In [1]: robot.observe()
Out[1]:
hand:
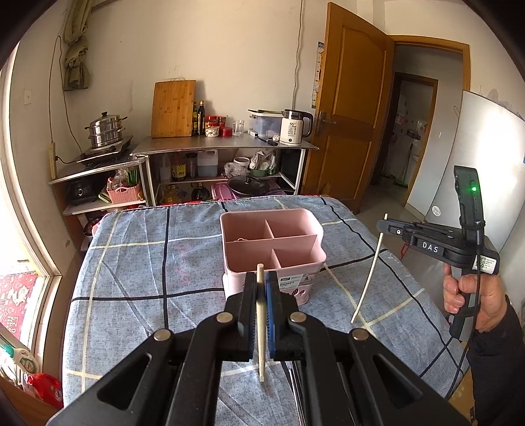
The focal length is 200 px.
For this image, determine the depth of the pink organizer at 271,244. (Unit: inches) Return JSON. {"result_in": 11.8}
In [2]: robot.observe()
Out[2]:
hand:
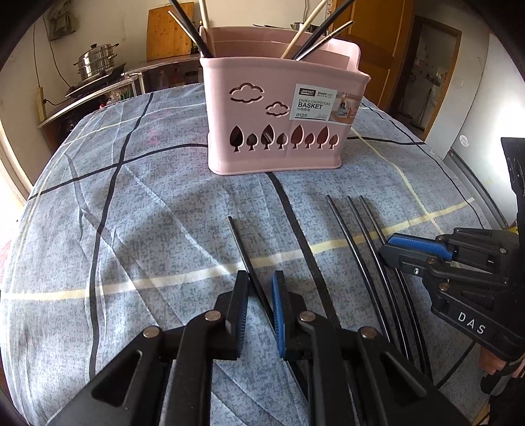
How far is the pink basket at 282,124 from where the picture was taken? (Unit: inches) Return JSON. {"result_in": 6.3}
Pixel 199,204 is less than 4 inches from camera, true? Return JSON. {"result": false}
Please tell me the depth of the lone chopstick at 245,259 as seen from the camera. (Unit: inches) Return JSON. {"result_in": 5.3}
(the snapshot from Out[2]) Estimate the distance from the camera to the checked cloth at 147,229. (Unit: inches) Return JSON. {"result_in": 5.5}
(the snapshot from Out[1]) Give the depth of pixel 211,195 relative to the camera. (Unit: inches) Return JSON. {"result_in": 62.7}
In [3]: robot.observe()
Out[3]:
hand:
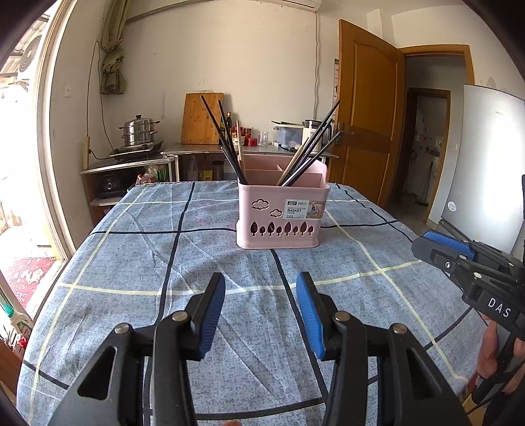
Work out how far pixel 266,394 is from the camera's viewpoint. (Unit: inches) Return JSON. {"result_in": 5.3}
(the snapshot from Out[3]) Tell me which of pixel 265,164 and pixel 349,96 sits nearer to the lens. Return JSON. {"result": "pixel 265,164"}
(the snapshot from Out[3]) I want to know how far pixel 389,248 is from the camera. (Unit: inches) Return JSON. {"result_in": 13.6}
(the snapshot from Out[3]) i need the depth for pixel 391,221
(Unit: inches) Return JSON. {"result_in": 18.0}
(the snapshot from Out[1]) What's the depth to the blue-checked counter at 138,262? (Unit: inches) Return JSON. {"result_in": 14.6}
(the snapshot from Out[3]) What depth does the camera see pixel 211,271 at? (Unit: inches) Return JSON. {"result_in": 10.9}
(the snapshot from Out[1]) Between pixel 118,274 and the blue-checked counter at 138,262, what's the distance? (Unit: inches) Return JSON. {"result_in": 2.1}
